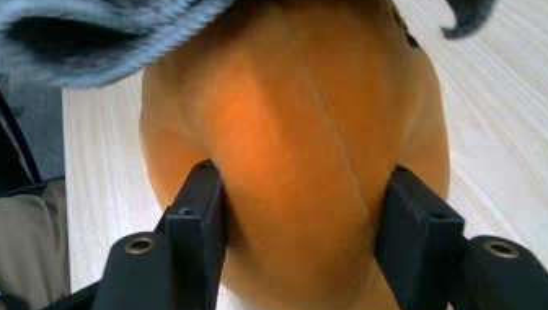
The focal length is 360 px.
how far between point (176, 92) and the grey cloth at (95, 12)
Answer in centimeters.

about 2.7 centimetres

What is the Euclidean distance between the orange plush at (292, 126) and point (225, 292)? Answer in centimeters.

about 12.6 centimetres

Give me the depth of the grey cloth at (95, 12). Answer in centimeters.

about 6.7 centimetres

Which of point (524, 152) and point (176, 92) is the camera farther from?

point (524, 152)

Work out whether the orange plush at (292, 126) or point (103, 199) is the more distant one.

point (103, 199)

What's the camera depth reading for point (225, 292)? Answer in centimeters.

about 17.6 centimetres

From where this photo was taken, how far away is point (56, 209)? Answer in centimeters.

about 29.7 centimetres

Which is more close to camera, point (97, 136) or point (22, 92)?

point (97, 136)

